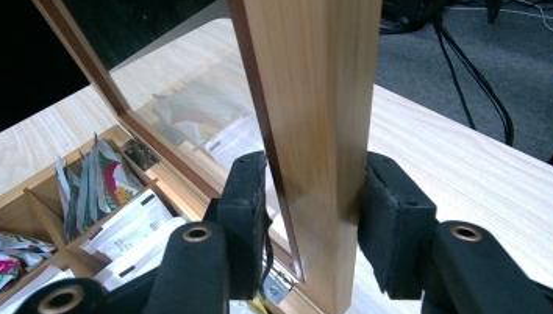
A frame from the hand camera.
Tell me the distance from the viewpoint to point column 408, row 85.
Point column 408, row 85 sits about 134.2 cm away.
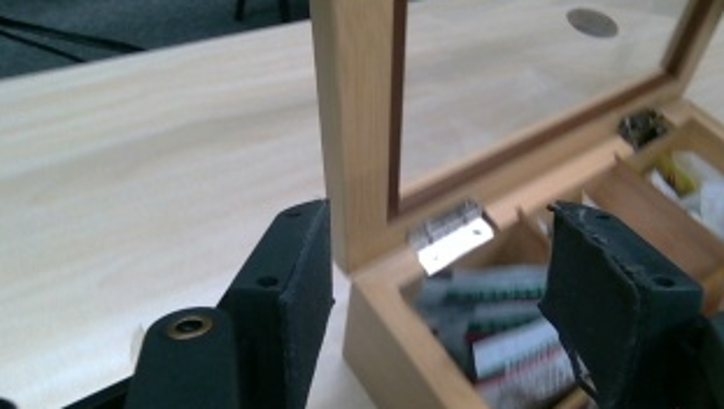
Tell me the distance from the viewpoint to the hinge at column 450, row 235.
The hinge at column 450, row 235 sits about 20.4 cm away.
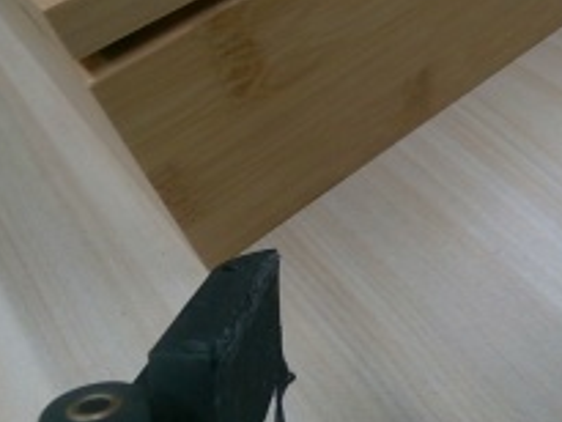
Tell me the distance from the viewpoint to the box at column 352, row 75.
The box at column 352, row 75 sits about 16.3 cm away.
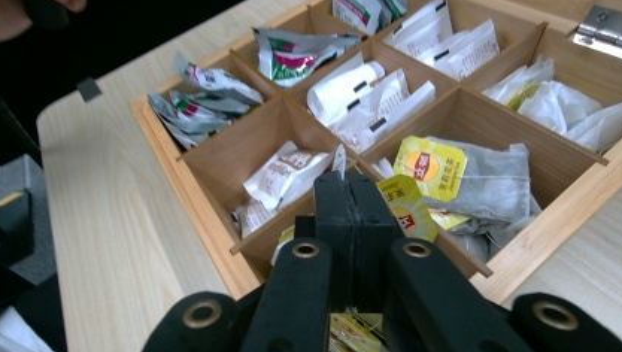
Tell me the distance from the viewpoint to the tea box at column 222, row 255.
The tea box at column 222, row 255 sits about 13.9 cm away.
